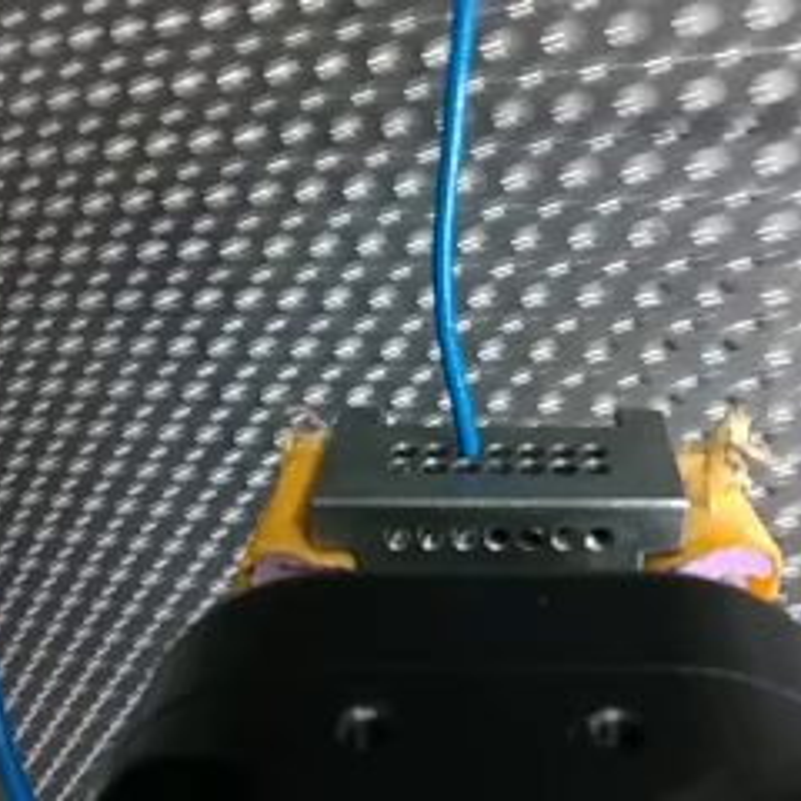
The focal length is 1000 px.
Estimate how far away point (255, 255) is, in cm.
37.8
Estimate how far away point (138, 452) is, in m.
0.450
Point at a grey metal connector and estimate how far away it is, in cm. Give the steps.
Pixel: (492, 475)
Endpoints: (308, 492), (682, 492)
Size in the image = 682 − 308 = 374 px
True size ≈ 4.3 cm
Distance from the camera = focal length × true size ÷ size in the image = 1000 × 4.3 ÷ 374 = 11.5 cm
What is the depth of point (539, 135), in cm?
31.6
